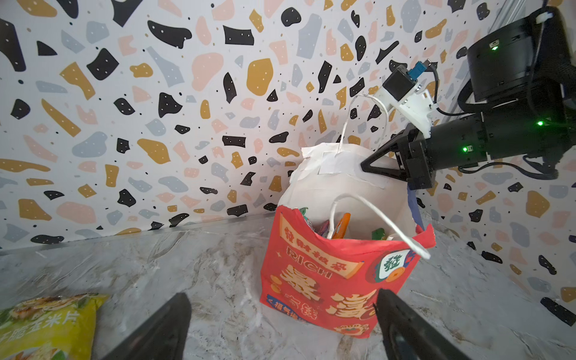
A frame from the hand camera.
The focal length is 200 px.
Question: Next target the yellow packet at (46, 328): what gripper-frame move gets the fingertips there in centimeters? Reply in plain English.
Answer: The move that takes the tool tip to the yellow packet at (46, 328), in its own frame, is 32.3 centimeters left, 19.3 centimeters down and 10.1 centimeters forward.

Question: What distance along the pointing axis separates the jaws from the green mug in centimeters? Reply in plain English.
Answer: The camera can't see the green mug from here.

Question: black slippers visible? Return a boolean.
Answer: False

